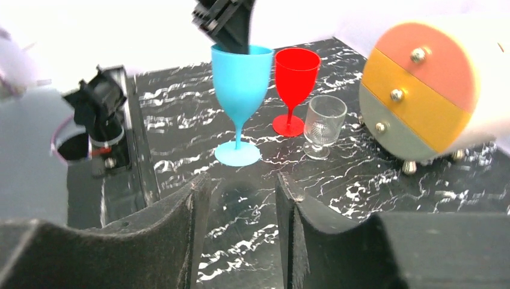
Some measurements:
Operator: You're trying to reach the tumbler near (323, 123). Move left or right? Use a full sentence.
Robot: To center on the tumbler near (323, 123), the arm must translate right.
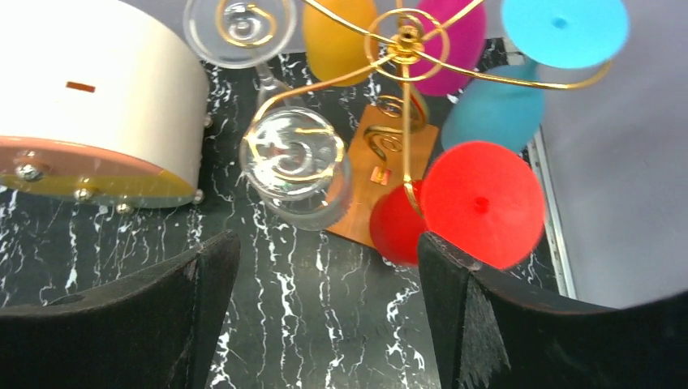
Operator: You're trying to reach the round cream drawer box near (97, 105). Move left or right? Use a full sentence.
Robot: To center on the round cream drawer box near (97, 105), the arm must translate left.
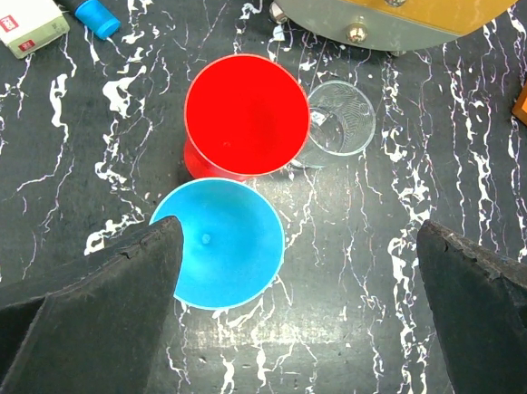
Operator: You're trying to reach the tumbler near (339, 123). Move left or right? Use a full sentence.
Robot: To center on the tumbler near (339, 123), the arm must translate right.
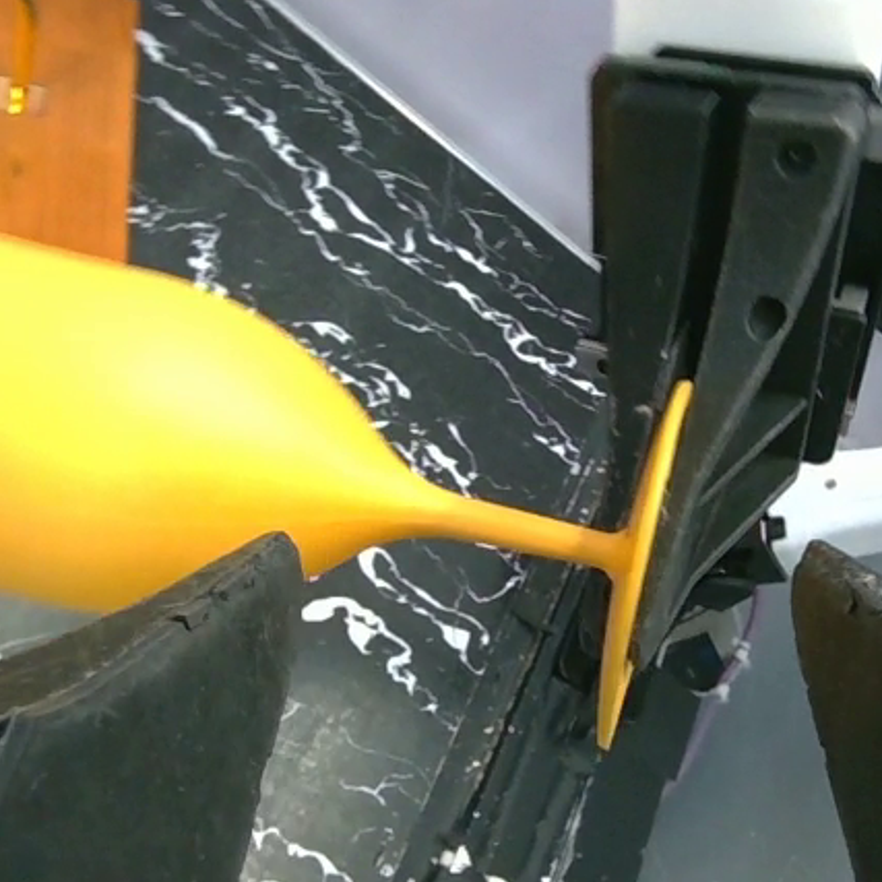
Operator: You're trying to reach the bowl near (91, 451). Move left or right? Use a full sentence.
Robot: To center on the bowl near (91, 451), the arm must translate left.
